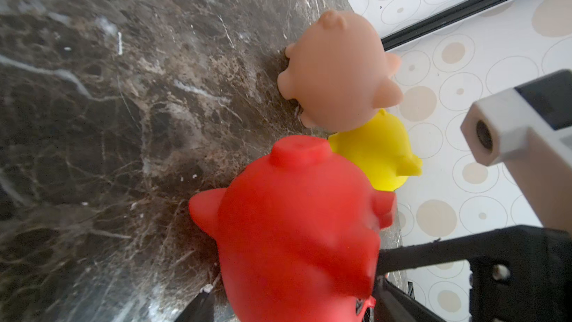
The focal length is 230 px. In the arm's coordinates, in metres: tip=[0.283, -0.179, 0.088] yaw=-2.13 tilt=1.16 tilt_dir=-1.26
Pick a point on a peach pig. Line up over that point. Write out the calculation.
Peach pig: pixel (337, 70)
Going straight down, the gripper lands at: (261, 300)
Error right in the image ~ 0.087 m
Error up in the image ~ 0.170 m
Image right, in the arm's axes = (cos(yaw), sin(yaw)) = (cos(-2.13), sin(-2.13)) = (-0.531, -0.848)
Image up, in the arm's axes = (-sin(yaw), cos(yaw)) = (0.848, -0.531)
Move = error right * image right + error up * image up = 0.087 * (-0.531, -0.848) + 0.170 * (0.848, -0.531) = (0.098, -0.164) m
New position = tip + move = (0.283, -0.179) + (0.098, -0.164) = (0.381, -0.343) m
Distance to move = sqrt(0.098**2 + (-0.164)**2) = 0.191 m
Lined up already (within 0.02 m)? 0.191 >= 0.02, so no
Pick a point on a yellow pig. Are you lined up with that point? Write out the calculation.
Yellow pig: pixel (369, 151)
Going straight down, the gripper lands at: (261, 300)
Error right in the image ~ 0.201 m
Error up in the image ~ 0.134 m
Image right, in the arm's axes = (cos(yaw), sin(yaw)) = (cos(-2.13), sin(-2.13)) = (-0.531, -0.848)
Image up, in the arm's axes = (-sin(yaw), cos(yaw)) = (0.848, -0.531)
Move = error right * image right + error up * image up = 0.201 * (-0.531, -0.848) + 0.134 * (0.848, -0.531) = (0.007, -0.242) m
New position = tip + move = (0.283, -0.179) + (0.007, -0.242) = (0.290, -0.421) m
Distance to move = sqrt(0.007**2 + (-0.242)**2) = 0.242 m
Lined up (within 0.02 m)? 0.242 >= 0.02, so no
